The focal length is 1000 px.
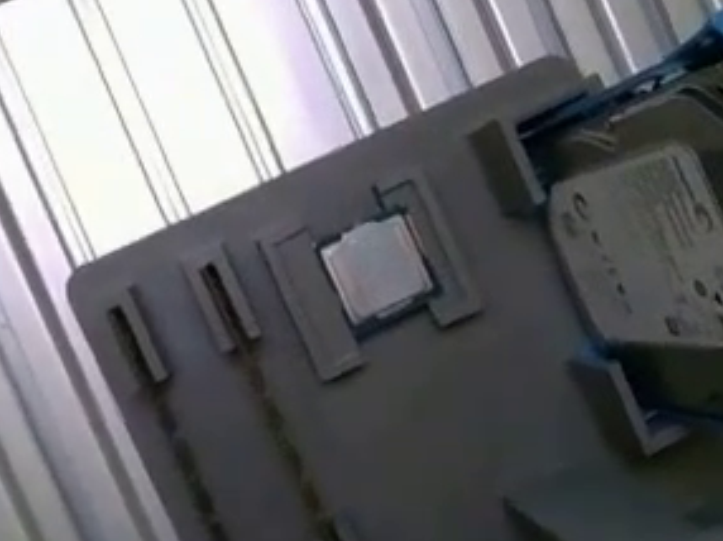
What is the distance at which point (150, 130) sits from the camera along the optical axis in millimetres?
371

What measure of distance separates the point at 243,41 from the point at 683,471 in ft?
0.759

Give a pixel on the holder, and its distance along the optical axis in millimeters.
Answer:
(423, 453), 375 millimeters

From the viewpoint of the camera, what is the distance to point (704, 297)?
0.293 meters

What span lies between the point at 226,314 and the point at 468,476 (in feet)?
0.363

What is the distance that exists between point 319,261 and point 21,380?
0.120 meters

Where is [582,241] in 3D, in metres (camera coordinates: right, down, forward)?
(0.073, -0.009, 0.352)

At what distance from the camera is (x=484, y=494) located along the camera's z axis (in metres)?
0.378

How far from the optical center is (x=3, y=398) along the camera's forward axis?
1.178 ft

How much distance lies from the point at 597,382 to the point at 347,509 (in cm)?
10.1

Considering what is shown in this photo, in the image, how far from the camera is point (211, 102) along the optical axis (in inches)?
14.69

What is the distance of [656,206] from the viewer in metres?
0.295

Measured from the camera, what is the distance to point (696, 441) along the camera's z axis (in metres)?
0.395

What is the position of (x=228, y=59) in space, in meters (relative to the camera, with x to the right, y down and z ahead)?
(-0.050, -0.079, 0.375)

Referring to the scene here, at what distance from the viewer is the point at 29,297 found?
361 mm
